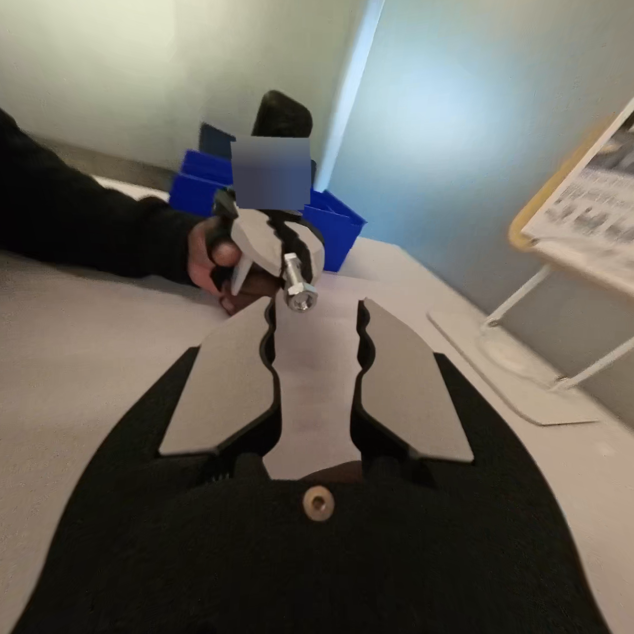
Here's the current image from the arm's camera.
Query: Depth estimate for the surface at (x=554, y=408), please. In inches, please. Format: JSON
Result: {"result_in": 13.2}
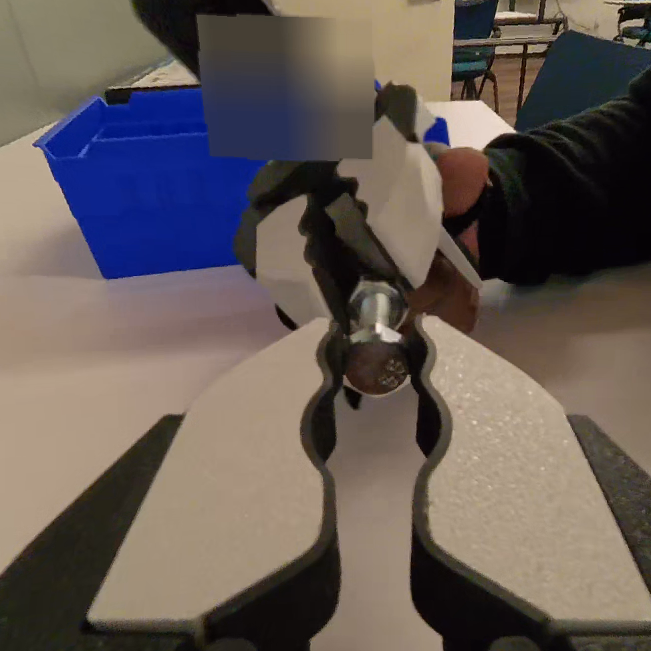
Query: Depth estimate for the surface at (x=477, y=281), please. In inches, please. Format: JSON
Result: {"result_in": 7.5}
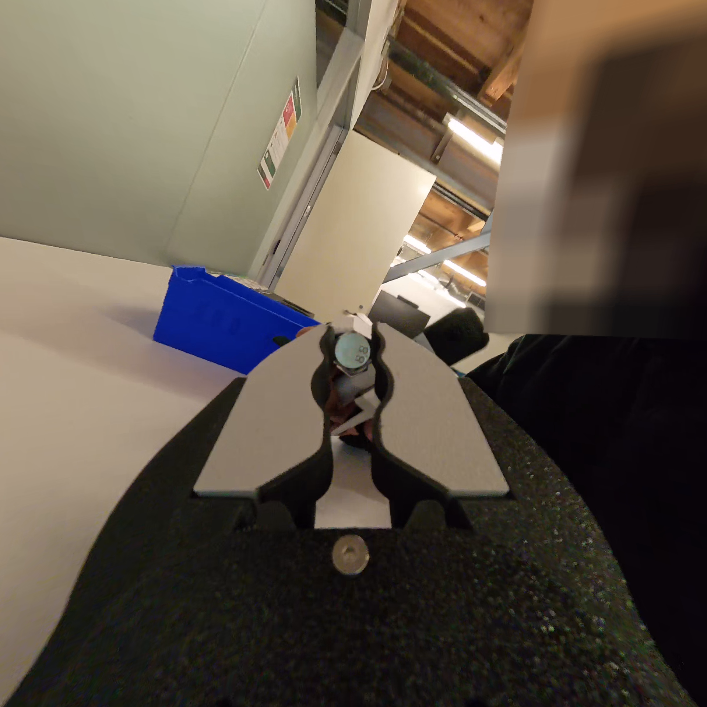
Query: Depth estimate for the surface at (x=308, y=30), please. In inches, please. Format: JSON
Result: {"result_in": 46.8}
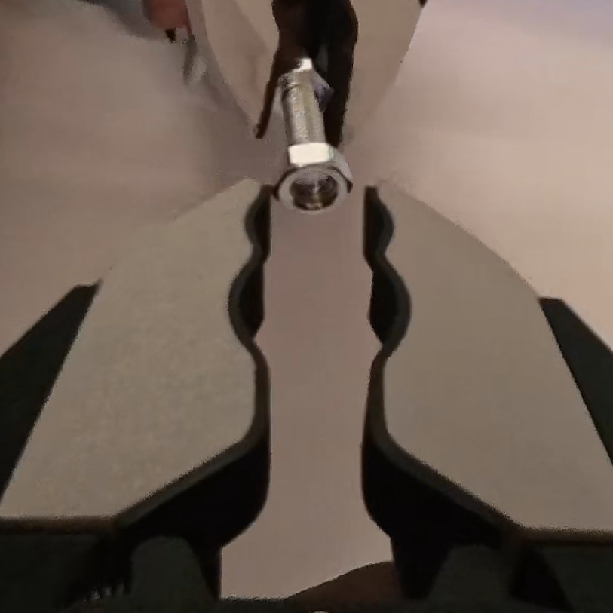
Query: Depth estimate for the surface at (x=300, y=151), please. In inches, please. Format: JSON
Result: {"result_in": 5.5}
